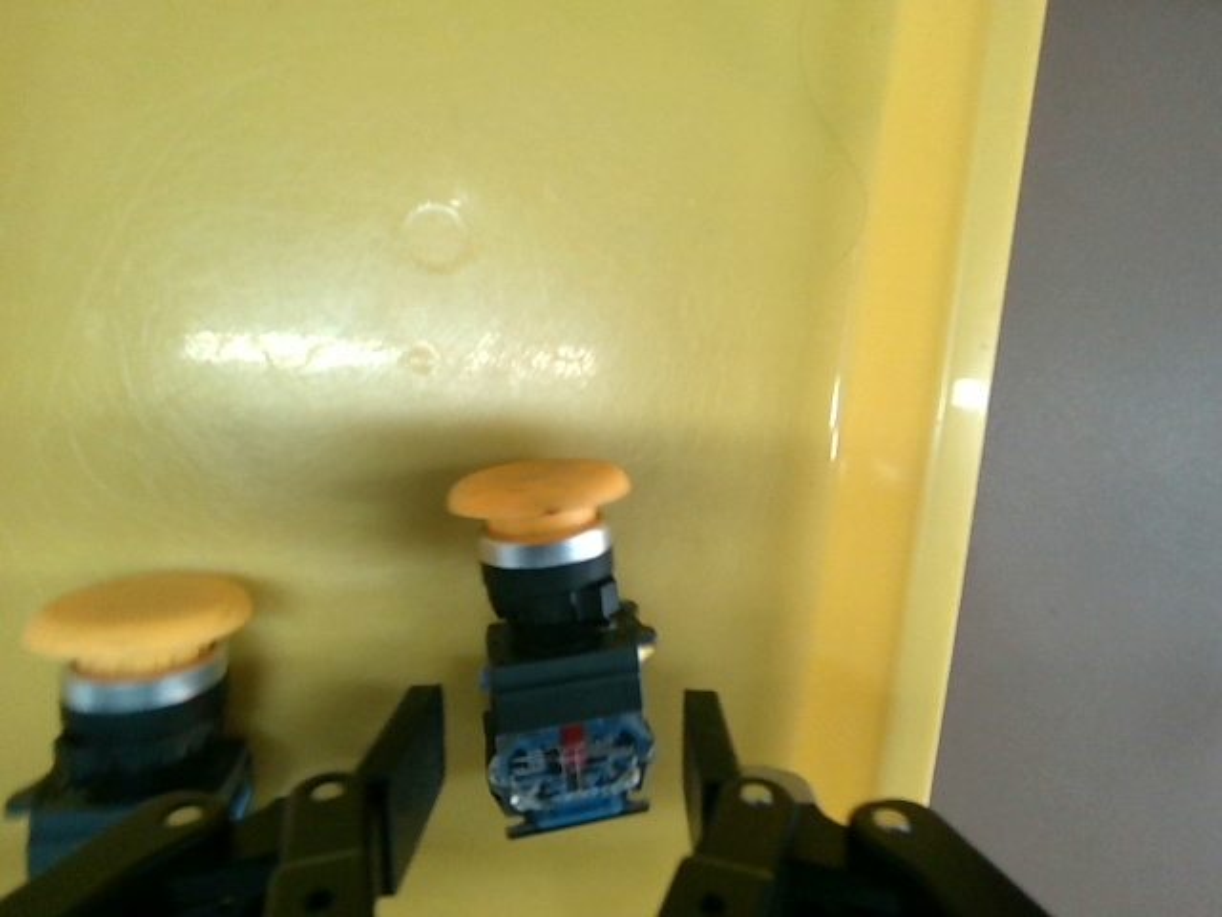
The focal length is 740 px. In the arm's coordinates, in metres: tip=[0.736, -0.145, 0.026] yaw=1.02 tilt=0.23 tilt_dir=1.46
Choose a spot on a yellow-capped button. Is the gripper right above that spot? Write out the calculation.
Yellow-capped button: at (558, 660)
Going straight down, the gripper lands at: (567, 730)
Offset right in the image ~ -0.002 m
Offset up in the image ~ 0.019 m
Image right, in the arm's axes = (cos(yaw), sin(yaw)) = (cos(1.02), sin(1.02)) = (0.523, 0.852)
Image up, in the arm's axes = (-sin(yaw), cos(yaw)) = (-0.852, 0.523)
Move = offset right * image right + offset up * image up = -0.002 * (0.523, 0.852) + 0.019 * (-0.852, 0.523) = (-0.017, 0.008) m
Goal = tip + move = (0.736, -0.145) + (-0.017, 0.008) = (0.719, -0.137) m
Length of the move = sqrt((-0.017)**2 + 0.008**2) = 0.019 m
Lined up (within 0.02 m)? 0.019 < 0.02, so yes
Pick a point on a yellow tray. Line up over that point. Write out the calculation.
Yellow tray: at (917, 383)
Going straight down, the gripper lands at: (567, 730)
Offset right in the image ~ 0.091 m
Offset up in the image ~ 0.078 m
Image right, in the arm's axes = (cos(yaw), sin(yaw)) = (cos(1.02), sin(1.02)) = (0.523, 0.852)
Image up, in the arm's axes = (-sin(yaw), cos(yaw)) = (-0.852, 0.523)
Move = offset right * image right + offset up * image up = 0.091 * (0.523, 0.852) + 0.078 * (-0.852, 0.523) = (-0.019, 0.118) m
Goal = tip + move = (0.736, -0.145) + (-0.019, 0.118) = (0.717, -0.027) m
Length of the move = sqrt((-0.019)**2 + 0.118**2) = 0.120 m
Already lined up (within 0.02 m)? 0.120 >= 0.02, so no
